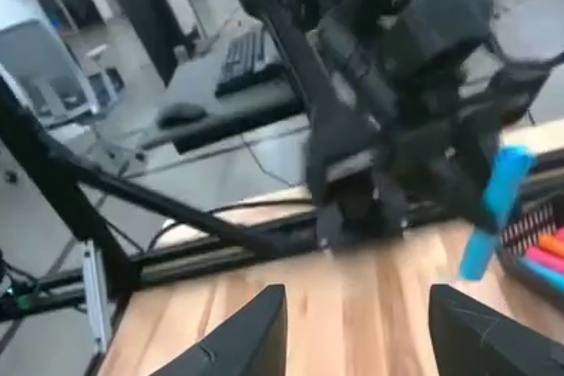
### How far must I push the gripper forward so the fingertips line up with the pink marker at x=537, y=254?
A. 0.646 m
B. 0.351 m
B.

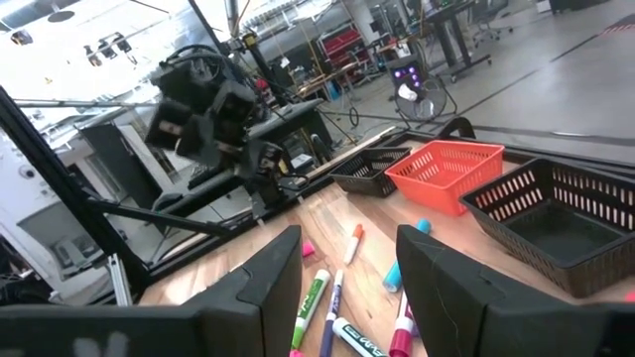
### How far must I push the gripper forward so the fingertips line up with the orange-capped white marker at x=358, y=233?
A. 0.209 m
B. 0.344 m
B.

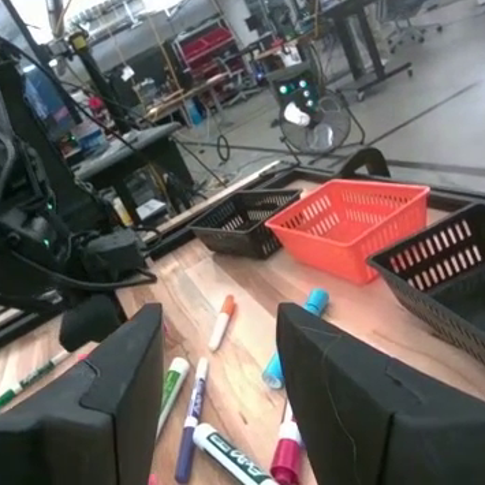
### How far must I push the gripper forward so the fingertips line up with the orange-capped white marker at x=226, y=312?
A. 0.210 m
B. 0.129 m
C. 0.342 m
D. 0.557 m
C.

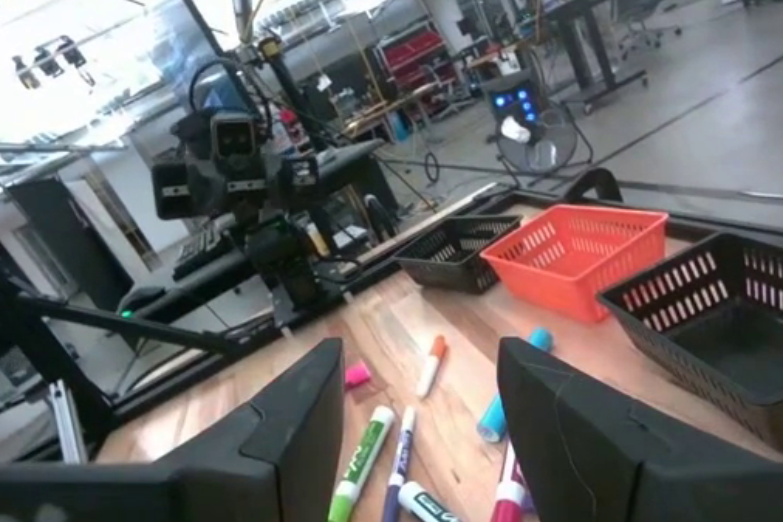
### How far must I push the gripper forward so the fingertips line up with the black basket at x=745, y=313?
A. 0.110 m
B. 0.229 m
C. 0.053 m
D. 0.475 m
B.

